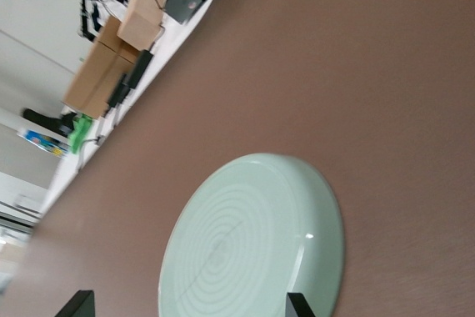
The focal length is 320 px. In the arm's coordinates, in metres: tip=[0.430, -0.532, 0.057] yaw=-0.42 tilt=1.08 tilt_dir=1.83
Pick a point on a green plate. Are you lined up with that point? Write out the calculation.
Green plate: pixel (250, 256)
Going straight down, the gripper lands at: (253, 313)
Offset right in the picture ≈ -0.001 m
Offset up in the picture ≈ 0.036 m
Picture right, in the arm's axes = (cos(yaw), sin(yaw)) = (cos(-0.42), sin(-0.42)) = (0.913, -0.408)
Picture up, in the arm's axes = (-sin(yaw), cos(yaw)) = (0.408, 0.913)
Move = offset right × picture right + offset up × picture up = -0.001 × (0.913, -0.408) + 0.036 × (0.408, 0.913) = (0.014, 0.033) m
Target = tip + move = (0.430, -0.532) + (0.014, 0.033) = (0.444, -0.499) m
Distance to move = √(0.014² + 0.033²) = 0.036 m
Lined up (within 0.02 m)? 0.036 ≥ 0.02, so no
